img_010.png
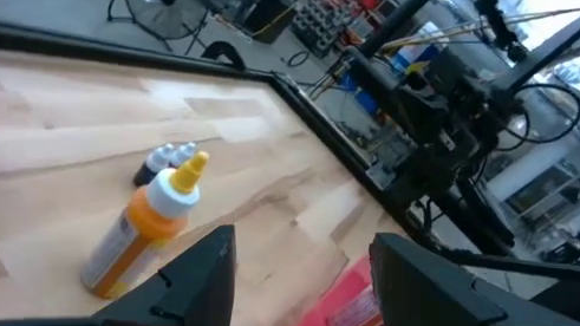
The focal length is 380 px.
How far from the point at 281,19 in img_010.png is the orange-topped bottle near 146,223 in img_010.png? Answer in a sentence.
I'd say 166.0 inches.

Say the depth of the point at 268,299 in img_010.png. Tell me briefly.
14.4 inches, roughly.

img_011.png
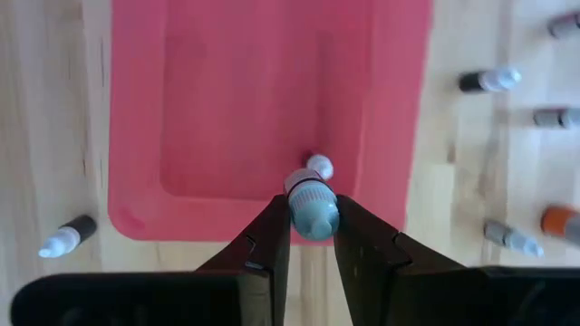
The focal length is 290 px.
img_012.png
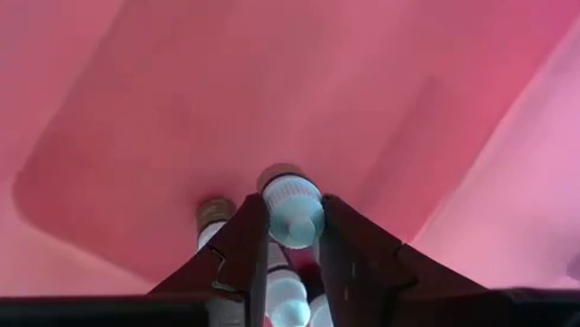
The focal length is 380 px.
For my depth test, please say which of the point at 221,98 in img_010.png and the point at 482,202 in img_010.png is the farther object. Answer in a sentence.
The point at 482,202 in img_010.png, it's more distant.

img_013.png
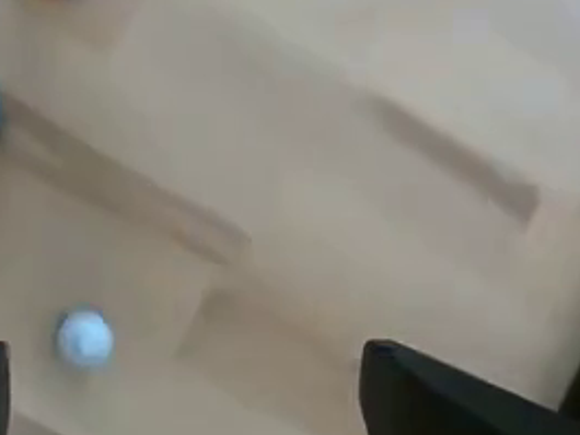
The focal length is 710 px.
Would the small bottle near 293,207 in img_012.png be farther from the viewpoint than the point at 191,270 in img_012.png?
yes

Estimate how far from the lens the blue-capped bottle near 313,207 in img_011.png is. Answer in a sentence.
The blue-capped bottle near 313,207 in img_011.png sits about 3.7 inches away.

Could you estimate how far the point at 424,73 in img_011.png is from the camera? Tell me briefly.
Close to 10.1 inches.

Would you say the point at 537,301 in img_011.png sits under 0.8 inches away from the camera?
no

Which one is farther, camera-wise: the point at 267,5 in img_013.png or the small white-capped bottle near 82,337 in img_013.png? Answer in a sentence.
The point at 267,5 in img_013.png, it's more distant.

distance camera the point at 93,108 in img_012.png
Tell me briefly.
Roughly 5.4 inches.

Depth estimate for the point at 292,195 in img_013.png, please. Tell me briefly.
Close to 11.5 inches.

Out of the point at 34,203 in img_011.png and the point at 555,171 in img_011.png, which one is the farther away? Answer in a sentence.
The point at 555,171 in img_011.png is the more distant one.

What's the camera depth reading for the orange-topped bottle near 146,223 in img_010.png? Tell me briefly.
8.5 inches.

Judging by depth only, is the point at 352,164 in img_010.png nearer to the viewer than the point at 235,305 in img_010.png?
no

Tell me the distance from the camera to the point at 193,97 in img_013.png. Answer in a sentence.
The camera is 11.1 inches from the point at 193,97 in img_013.png.

